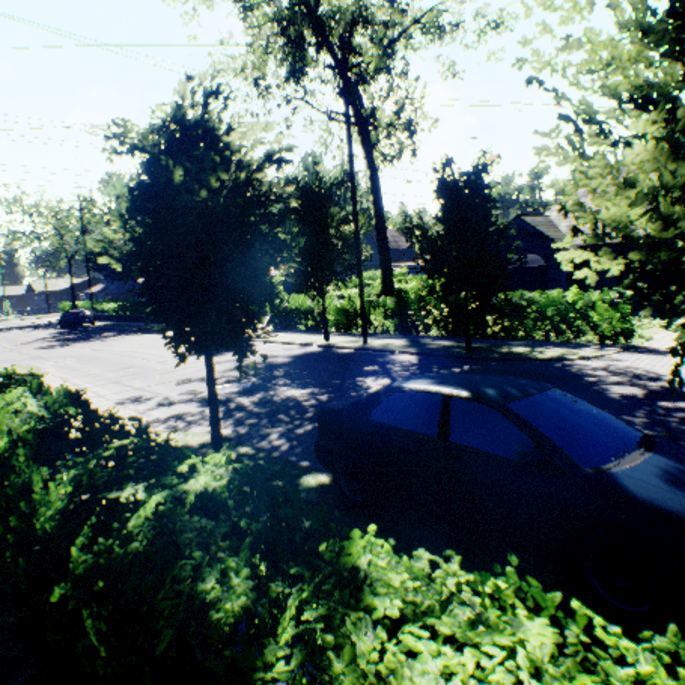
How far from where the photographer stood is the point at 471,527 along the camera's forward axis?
509 centimetres

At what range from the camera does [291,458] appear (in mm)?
8065

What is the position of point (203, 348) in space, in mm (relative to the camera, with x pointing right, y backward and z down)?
(-2466, -8471, 91)

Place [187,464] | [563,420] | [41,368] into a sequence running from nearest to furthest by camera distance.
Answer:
[187,464] < [563,420] < [41,368]

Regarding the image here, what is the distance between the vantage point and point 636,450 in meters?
4.84

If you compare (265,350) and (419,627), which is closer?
(419,627)

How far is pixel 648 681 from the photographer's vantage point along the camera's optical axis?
1.58 m

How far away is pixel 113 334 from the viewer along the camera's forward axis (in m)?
34.2

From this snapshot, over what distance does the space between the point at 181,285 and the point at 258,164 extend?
2.50 meters

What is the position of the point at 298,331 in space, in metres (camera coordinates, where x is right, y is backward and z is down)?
(-2.41, -26.07, -0.62)

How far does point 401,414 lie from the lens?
5785 mm

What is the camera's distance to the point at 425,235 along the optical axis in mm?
15391

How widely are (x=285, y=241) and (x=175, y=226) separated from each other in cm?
164

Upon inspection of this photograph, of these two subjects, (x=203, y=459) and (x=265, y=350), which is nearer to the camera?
(x=203, y=459)

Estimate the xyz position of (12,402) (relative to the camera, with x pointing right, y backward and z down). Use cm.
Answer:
(-454, -652, 82)

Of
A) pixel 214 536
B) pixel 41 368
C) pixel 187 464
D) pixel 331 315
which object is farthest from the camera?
pixel 331 315

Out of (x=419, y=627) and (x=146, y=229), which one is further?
(x=146, y=229)

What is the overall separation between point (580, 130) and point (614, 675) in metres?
2.74

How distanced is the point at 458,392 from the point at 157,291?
488 centimetres

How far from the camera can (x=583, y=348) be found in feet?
50.4

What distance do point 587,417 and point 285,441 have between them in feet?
18.2

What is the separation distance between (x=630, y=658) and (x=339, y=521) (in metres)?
4.58

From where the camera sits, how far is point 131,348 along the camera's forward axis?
2532 cm
